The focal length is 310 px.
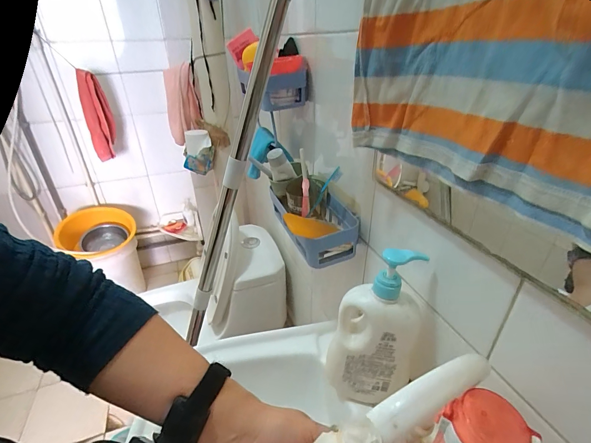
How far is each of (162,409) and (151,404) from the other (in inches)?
0.43

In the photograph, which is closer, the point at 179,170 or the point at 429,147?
the point at 429,147

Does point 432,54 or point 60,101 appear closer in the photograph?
point 432,54

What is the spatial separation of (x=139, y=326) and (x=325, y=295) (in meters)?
0.665

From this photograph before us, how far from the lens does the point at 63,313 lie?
25.9cm

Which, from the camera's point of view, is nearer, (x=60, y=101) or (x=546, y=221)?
(x=546, y=221)

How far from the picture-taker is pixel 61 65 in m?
1.378

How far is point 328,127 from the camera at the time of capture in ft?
2.740

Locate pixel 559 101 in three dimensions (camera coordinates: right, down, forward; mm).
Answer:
(188, -86, 222)

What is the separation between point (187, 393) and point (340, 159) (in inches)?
23.48

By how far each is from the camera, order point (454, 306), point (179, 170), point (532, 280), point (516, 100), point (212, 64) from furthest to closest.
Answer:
point (179, 170)
point (212, 64)
point (454, 306)
point (532, 280)
point (516, 100)

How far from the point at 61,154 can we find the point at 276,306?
1417 mm

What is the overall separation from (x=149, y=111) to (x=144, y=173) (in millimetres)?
369

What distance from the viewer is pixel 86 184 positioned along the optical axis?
1.694m

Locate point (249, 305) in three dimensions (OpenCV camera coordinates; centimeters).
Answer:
(-15.7, 28.4, 105.3)

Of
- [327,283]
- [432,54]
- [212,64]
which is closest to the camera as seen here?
[432,54]

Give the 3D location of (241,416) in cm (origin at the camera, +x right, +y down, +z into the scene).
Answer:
(-5.1, 18.6, 29.6)

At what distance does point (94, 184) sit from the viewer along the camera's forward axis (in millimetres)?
1707

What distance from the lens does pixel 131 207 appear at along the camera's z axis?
1.852 metres

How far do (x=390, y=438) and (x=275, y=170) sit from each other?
0.479m

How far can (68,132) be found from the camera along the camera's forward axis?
1.560m

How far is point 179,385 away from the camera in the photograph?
28.6 cm

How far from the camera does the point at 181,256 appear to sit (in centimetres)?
207.1
